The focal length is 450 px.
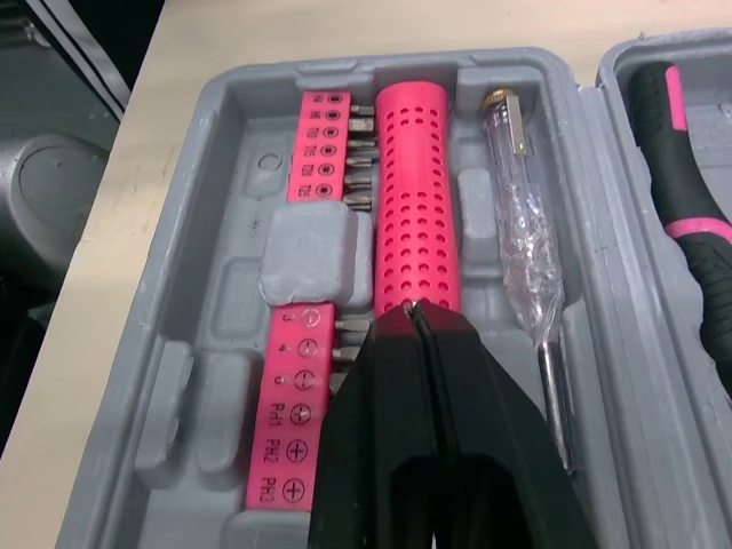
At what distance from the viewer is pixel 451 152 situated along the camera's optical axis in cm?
14.5

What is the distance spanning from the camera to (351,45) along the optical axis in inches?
7.57

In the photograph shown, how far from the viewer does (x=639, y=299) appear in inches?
4.29

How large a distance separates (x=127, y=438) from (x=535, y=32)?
199 millimetres

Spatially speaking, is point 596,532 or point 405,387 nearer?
point 405,387

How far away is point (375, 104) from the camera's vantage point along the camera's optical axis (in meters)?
0.157

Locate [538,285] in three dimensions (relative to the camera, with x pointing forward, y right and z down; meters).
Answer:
(0.117, 0.043, 0.003)

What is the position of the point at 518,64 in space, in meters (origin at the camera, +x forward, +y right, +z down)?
(0.152, 0.050, -0.071)

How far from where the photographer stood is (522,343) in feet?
0.361

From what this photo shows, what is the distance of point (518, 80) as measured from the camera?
0.490 ft

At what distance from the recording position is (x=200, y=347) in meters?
0.125

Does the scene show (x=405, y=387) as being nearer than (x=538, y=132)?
Yes

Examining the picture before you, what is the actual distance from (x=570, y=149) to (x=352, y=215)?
0.066 meters

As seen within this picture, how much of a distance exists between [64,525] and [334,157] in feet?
0.375

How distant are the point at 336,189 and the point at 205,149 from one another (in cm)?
4.5

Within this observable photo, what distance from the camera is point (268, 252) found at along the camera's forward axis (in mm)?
124

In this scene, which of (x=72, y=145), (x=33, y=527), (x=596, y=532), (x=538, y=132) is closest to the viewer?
(x=596, y=532)
